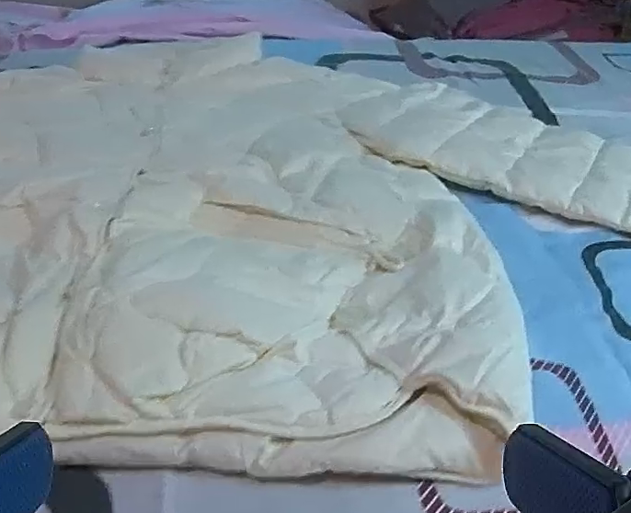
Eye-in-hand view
Depth reading at pixel (369, 476)? Reply in plain English. 0.308 m from the camera.
I'm checking: pixel (62, 500) further than 0.6 m from the camera? nope
how far away is pixel (62, 500) from pixel (468, 479)
Reply in plain English. 0.190 m
how far away is pixel (468, 479) from the camera in this shot
Reply in plain English. About 0.303 m.
Can you tell me whether pixel (31, 457) or pixel (228, 438) is closer to the camera? Reply in plain English. The closer one is pixel (31, 457).
What depth does the camera see pixel (555, 8) at? Reply in plain English. 1.530 m from the camera.
